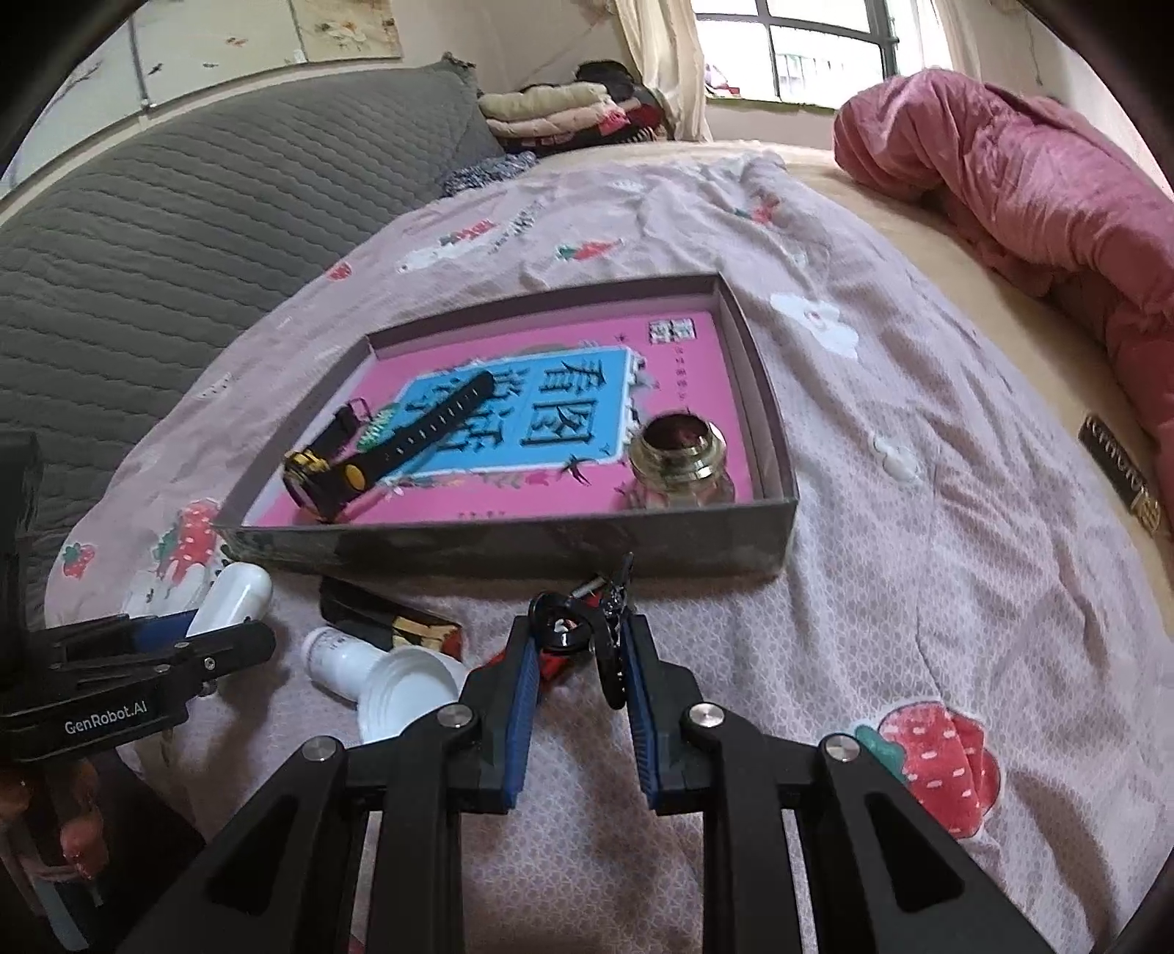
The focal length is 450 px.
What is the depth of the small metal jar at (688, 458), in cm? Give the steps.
Physical size ≈ 3.6 cm
Edge pixels: (630, 463), (726, 456)
Size in pixels = √((726 − 630)² + (463 − 456)²) = 96 px
Depth = focal length × physical size / size in pixels = 450 × 3.6 / 96 = 16.9 cm
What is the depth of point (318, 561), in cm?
20.0
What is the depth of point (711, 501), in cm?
16.3
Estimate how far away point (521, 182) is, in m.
0.776
